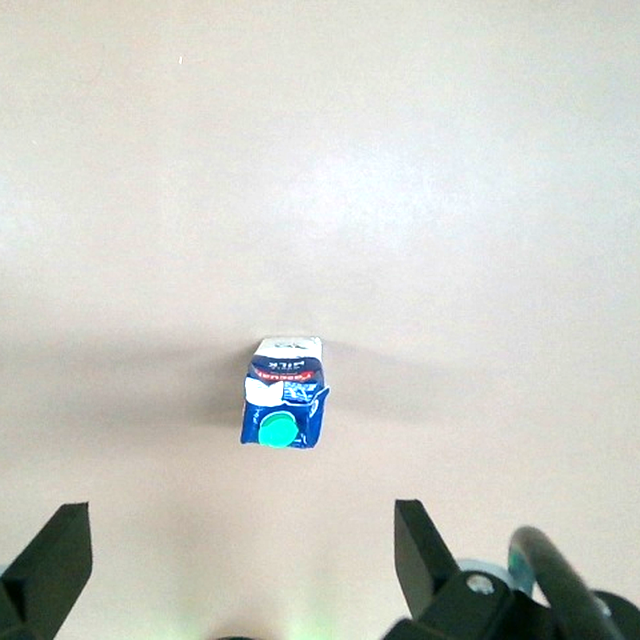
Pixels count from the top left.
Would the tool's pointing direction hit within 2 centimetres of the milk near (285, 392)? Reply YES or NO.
NO
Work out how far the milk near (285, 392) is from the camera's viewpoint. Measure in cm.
Estimated at 44.7 centimetres.
